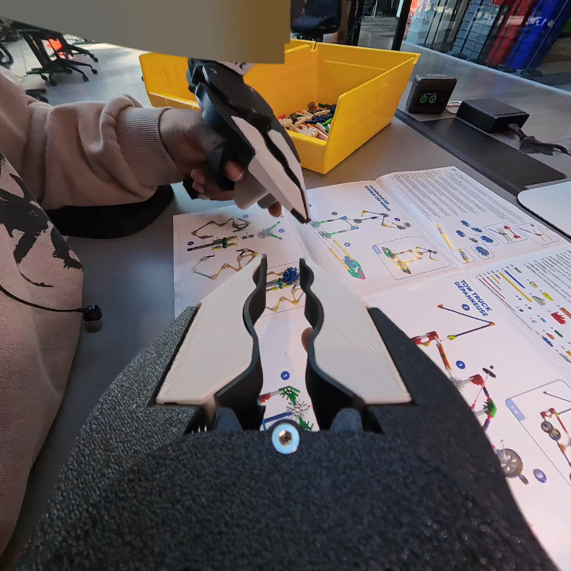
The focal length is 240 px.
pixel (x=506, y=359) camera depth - 0.191m
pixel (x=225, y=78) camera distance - 0.212m
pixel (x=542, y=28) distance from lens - 3.115m
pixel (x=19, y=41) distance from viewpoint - 3.585m
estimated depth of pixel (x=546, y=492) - 0.143m
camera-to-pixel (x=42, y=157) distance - 0.257m
